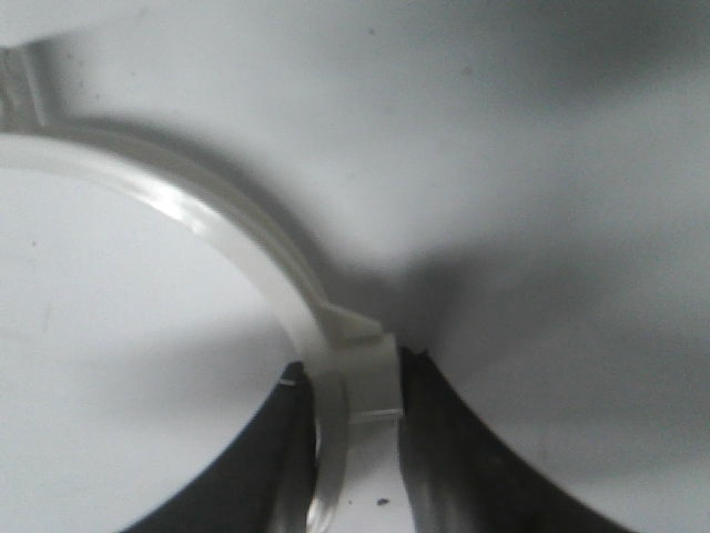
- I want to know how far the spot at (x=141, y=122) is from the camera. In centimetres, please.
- Depth: 11.9 cm.
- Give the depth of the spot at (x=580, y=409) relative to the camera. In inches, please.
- Maybe 5.4 in.
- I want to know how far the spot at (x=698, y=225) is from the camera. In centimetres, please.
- 12.4 cm.
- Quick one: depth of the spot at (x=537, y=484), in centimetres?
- It's roughly 7.0 cm from the lens.
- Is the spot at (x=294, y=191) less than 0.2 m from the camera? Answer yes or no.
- yes
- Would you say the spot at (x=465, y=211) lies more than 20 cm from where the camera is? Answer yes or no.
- no
